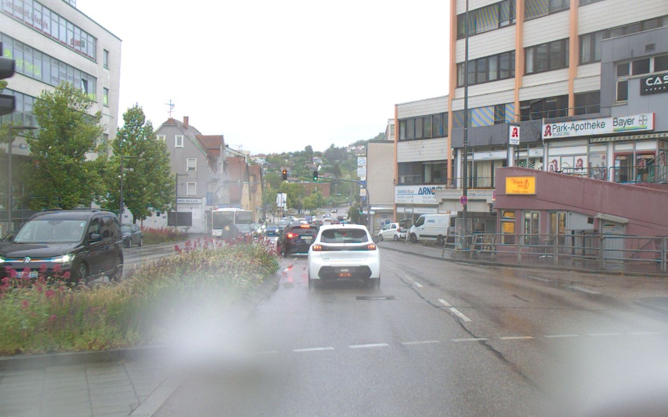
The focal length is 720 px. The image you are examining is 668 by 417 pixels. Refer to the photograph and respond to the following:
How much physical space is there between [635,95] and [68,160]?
37475 millimetres

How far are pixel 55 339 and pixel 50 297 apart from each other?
1.16 m

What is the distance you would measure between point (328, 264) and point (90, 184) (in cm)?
4009

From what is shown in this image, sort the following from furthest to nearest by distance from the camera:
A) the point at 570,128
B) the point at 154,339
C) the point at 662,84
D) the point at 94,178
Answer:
the point at 94,178 > the point at 570,128 > the point at 662,84 > the point at 154,339

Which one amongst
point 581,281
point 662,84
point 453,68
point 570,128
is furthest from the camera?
point 453,68

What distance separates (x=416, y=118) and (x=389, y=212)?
60.3 ft

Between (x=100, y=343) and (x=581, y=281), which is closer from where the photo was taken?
(x=100, y=343)

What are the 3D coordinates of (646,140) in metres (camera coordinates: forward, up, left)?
(36.07, 3.32, -16.09)

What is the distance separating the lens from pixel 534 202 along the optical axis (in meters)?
28.7

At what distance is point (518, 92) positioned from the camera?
168 feet

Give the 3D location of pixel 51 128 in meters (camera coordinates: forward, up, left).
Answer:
(51.19, 5.30, 19.55)

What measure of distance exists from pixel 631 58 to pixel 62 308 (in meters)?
35.0

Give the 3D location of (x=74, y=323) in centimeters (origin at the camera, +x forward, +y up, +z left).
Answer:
(808, -121, 285)

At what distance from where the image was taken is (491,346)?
889cm

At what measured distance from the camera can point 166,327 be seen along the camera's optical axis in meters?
8.75

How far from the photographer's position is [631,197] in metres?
24.8

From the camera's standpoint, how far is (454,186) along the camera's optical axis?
49027 millimetres

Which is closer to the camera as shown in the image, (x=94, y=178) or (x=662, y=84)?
(x=662, y=84)

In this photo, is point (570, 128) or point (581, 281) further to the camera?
point (570, 128)

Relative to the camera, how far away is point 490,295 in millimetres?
15212

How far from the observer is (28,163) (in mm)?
58193

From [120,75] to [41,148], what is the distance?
82.3 ft

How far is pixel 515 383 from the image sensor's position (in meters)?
6.82
